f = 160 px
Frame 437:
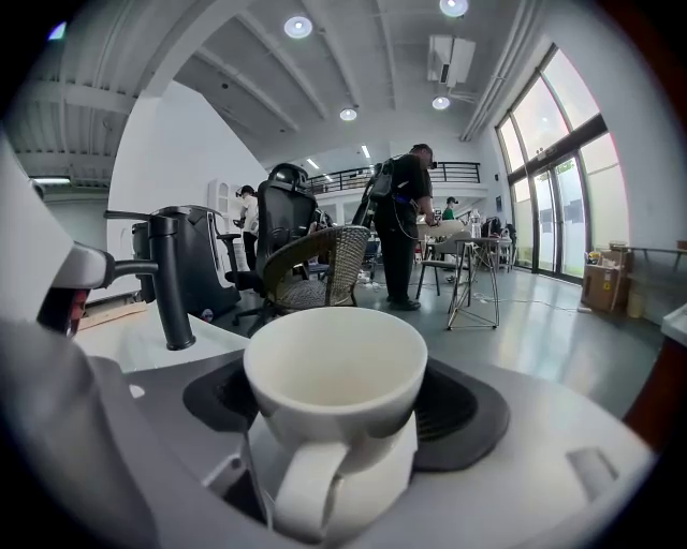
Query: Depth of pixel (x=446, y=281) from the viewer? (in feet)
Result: 7.9 feet
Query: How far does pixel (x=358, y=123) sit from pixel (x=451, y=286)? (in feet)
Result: 20.0 feet
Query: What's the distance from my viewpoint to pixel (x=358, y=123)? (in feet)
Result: 15.1 feet
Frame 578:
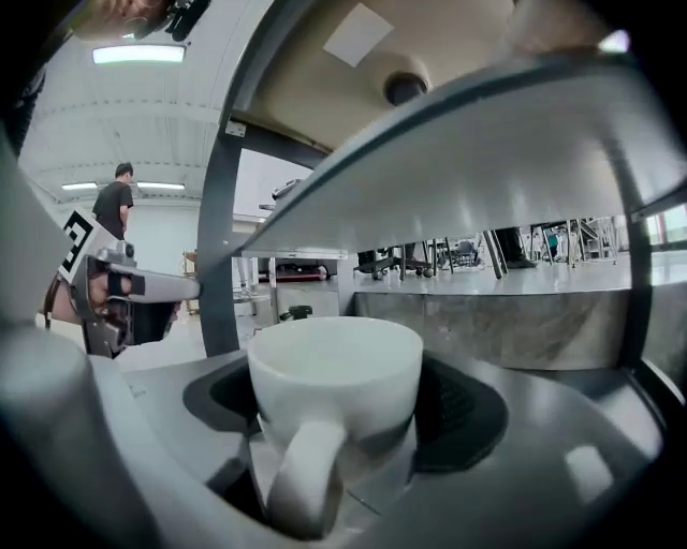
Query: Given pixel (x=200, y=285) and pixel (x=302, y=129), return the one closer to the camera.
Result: pixel (x=200, y=285)
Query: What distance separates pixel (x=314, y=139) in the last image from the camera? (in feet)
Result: 1.3 feet
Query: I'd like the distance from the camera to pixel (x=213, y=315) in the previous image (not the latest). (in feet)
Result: 4.0 feet
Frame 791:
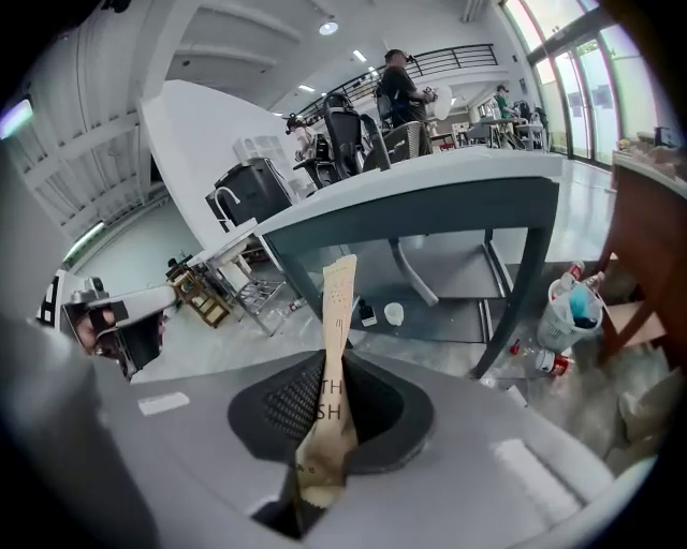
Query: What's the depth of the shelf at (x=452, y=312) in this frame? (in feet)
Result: 2.0 feet
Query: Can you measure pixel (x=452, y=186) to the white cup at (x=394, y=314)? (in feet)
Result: 1.9 feet
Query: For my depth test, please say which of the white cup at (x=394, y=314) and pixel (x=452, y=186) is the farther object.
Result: the white cup at (x=394, y=314)
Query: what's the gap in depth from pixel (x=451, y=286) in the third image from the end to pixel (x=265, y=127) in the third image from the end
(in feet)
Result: 8.7 feet
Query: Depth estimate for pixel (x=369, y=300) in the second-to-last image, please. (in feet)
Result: 1.4 feet
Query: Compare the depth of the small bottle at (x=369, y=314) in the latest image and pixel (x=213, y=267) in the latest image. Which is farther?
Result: pixel (x=213, y=267) in the latest image
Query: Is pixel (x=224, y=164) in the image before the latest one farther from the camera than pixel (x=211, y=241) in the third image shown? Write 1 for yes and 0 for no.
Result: 0
